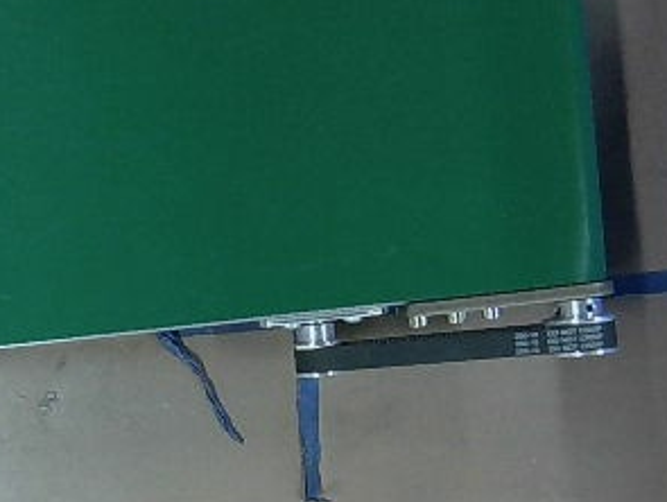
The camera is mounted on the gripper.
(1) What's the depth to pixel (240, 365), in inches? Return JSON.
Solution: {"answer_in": 18.5}
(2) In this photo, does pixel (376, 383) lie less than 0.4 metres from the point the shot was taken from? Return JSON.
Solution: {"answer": false}
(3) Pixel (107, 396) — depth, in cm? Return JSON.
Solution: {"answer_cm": 46.4}
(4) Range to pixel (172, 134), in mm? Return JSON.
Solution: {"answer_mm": 400}
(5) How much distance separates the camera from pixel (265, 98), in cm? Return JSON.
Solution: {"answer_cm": 40.4}
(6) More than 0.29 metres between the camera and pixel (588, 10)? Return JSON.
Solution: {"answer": true}
